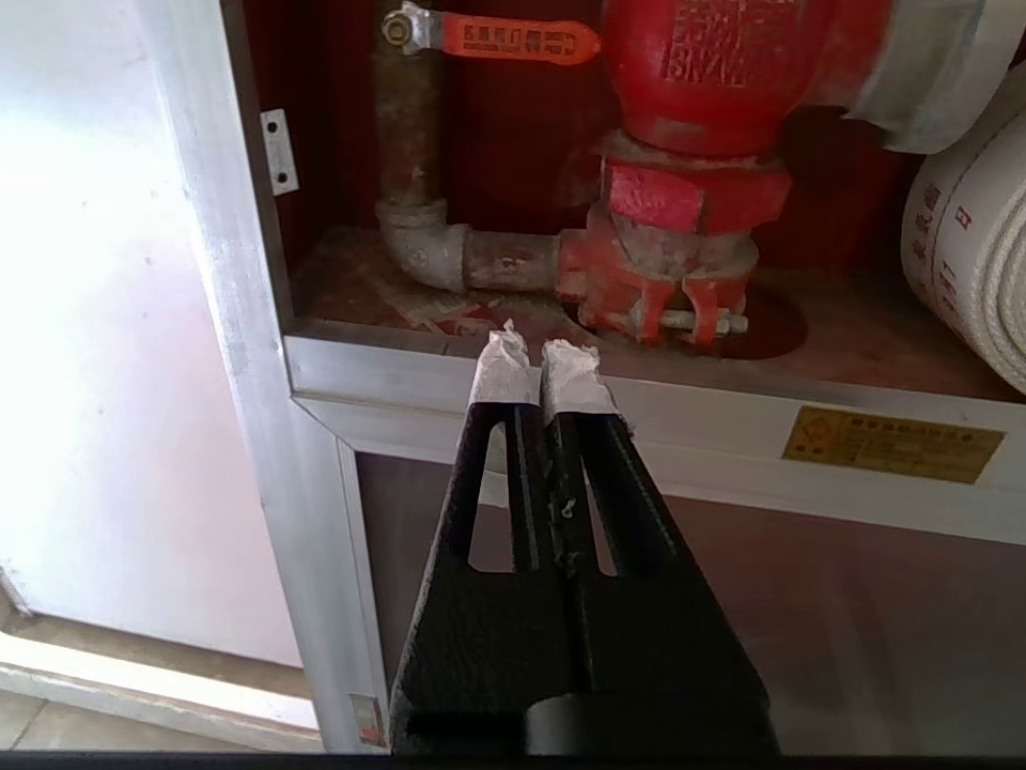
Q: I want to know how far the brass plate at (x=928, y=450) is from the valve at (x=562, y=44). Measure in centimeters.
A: 25.3 cm
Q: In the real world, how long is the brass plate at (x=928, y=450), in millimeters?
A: 91 mm
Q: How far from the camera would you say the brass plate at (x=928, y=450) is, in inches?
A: 12.8 in
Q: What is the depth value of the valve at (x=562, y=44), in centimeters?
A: 29.7 cm
